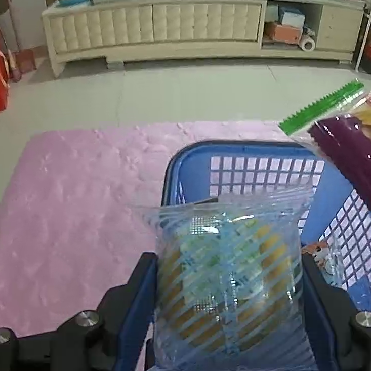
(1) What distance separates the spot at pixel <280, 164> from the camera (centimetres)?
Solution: about 27.4 centimetres
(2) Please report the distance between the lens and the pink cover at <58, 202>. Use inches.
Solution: about 15.2 inches
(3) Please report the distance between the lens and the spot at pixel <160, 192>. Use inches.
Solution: about 15.6 inches
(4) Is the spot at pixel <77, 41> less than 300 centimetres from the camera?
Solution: yes
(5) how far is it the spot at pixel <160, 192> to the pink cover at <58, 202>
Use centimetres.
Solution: about 13.7 centimetres
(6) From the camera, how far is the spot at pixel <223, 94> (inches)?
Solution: about 51.7 inches
